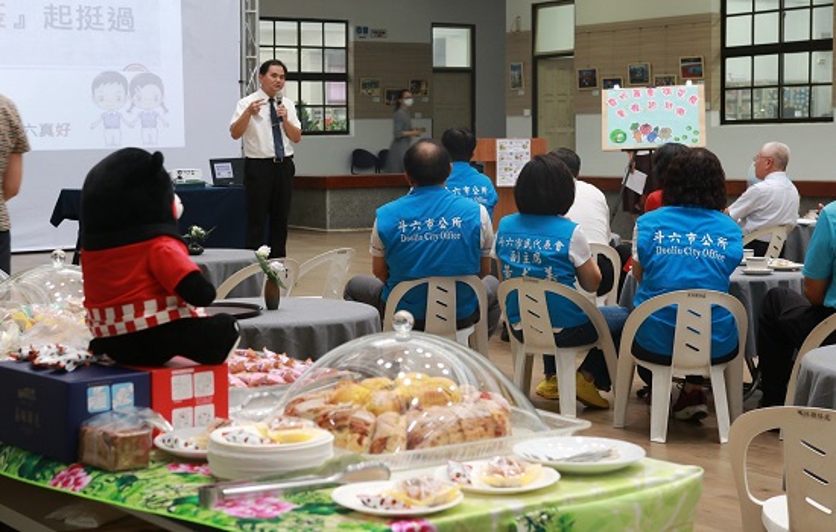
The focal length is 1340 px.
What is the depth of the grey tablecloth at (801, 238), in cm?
959.4
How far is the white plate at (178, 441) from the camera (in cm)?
280.9
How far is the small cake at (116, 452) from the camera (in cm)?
274.8
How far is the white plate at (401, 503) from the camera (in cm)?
239.6
